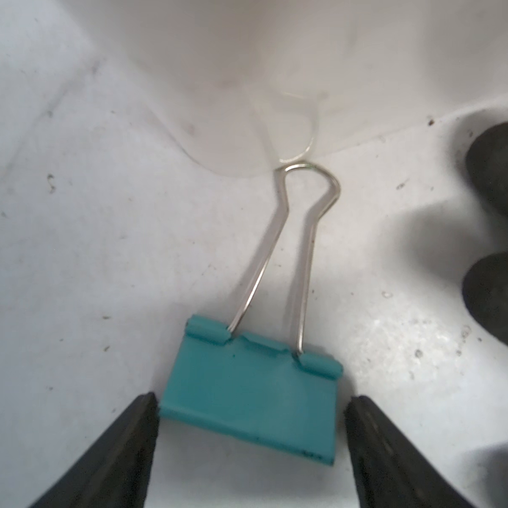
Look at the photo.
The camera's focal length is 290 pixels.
Give the sideways, vertical and forward/back distances from the fingertips to the teal binder clip at pixel x=249, y=388.
0.2 centimetres left; 1.5 centimetres up; 0.4 centimetres back
